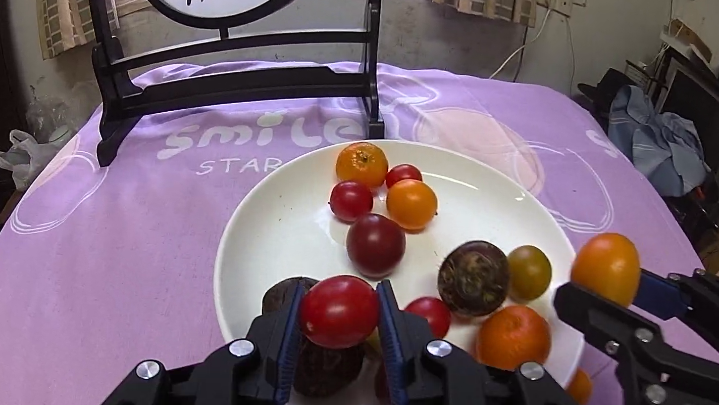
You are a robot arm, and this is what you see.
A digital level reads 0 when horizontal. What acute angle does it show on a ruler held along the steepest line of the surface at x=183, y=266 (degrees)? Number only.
0

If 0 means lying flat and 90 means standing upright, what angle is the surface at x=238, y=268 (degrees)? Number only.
52

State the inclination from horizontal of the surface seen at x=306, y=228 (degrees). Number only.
8

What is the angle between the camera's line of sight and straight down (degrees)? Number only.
45

